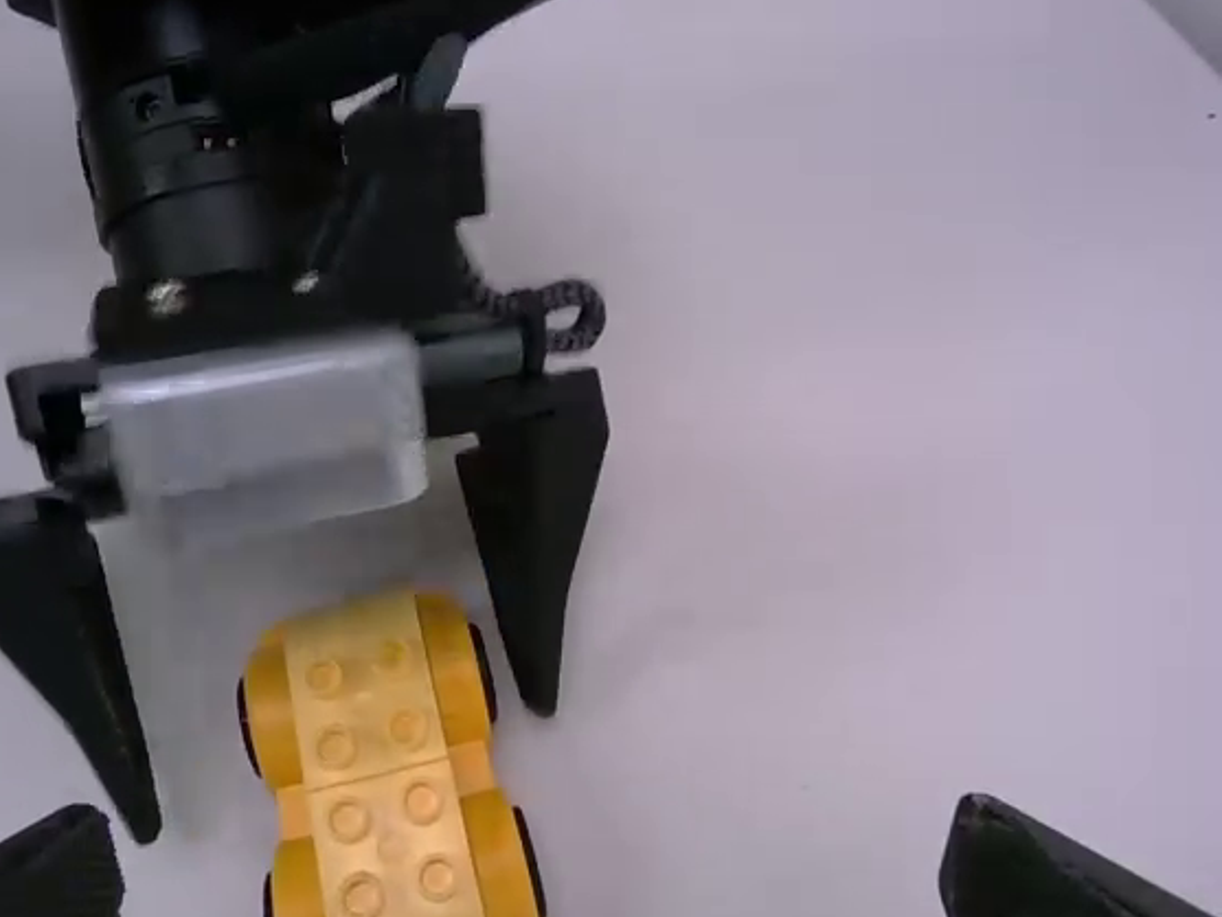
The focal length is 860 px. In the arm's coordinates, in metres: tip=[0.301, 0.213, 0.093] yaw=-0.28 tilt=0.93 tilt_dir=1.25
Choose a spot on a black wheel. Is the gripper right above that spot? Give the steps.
Black wheel: pixel (542, 907)
Where the gripper would land: (502, 910)
Error right in the image ~ 0.010 m
Error up in the image ~ 0.001 m
Image right, in the arm's axes = (cos(yaw), sin(yaw)) = (cos(-0.28), sin(-0.28)) = (0.961, -0.276)
Image up, in the arm's axes = (-sin(yaw), cos(yaw)) = (0.276, 0.961)
Move = error right * image right + error up * image up = 0.010 * (0.961, -0.276) + 0.001 * (0.276, 0.961) = (0.010, -0.002) m
New position = tip + move = (0.301, 0.213) + (0.010, -0.002) = (0.311, 0.211) m
Distance to move = sqrt(0.010**2 + (-0.002)**2) = 0.010 m
Lined up (within 0.02 m)? 0.010 < 0.02, so yes
